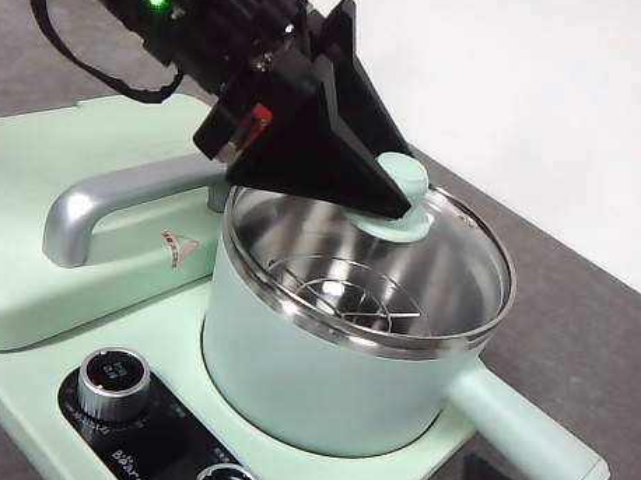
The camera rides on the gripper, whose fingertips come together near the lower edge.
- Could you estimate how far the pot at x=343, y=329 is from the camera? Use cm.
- 27.7 cm
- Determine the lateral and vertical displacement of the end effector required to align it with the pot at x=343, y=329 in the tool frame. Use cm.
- right 0.6 cm and down 2.9 cm
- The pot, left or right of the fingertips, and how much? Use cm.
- right 0.6 cm
